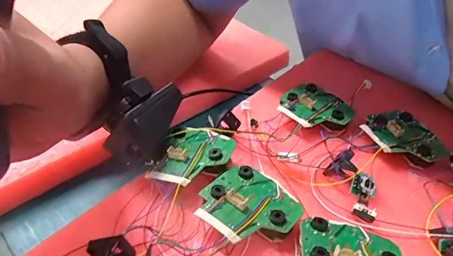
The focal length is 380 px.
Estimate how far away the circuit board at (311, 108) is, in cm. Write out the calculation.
Opposite edges: (288, 90), (344, 126)
True size ~ 5.3 cm
Size in pixels = sqrt((344 - 288)**2 + (126 - 90)**2) = 67 px
Depth = focal length * true size / size in pixels = 380 * 5.3 / 67 = 30.1 cm
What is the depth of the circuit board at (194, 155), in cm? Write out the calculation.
Opposite edges: (150, 178), (226, 136)
True size ~ 5.7 cm
Size in pixels = sqrt((226 - 150)**2 + (178 - 136)**2) = 87 px
Depth = focal length * true size / size in pixels = 380 * 5.7 / 87 = 24.9 cm
